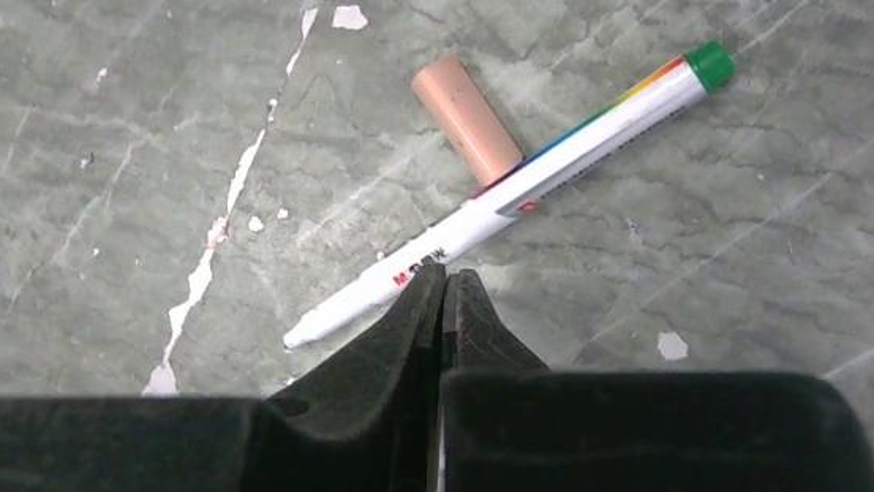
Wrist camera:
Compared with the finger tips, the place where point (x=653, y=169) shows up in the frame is higher.
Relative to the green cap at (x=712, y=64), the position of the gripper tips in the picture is lower.
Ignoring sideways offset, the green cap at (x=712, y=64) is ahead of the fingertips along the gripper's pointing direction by 3.4 centimeters.
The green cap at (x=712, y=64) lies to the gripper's right.
